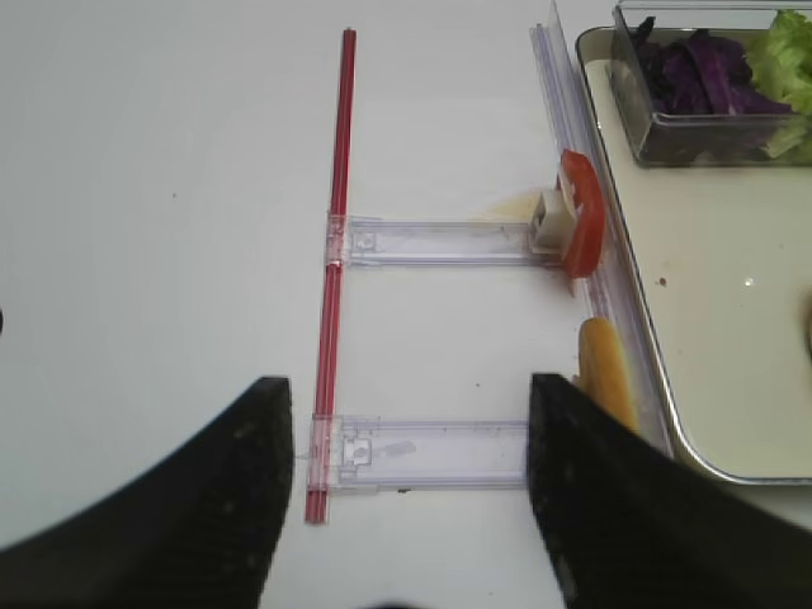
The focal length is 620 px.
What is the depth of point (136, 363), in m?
0.360
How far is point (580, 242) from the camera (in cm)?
36.1
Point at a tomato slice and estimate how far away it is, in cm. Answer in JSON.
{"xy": [581, 256], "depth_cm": 36.1}
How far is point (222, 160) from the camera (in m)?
0.450
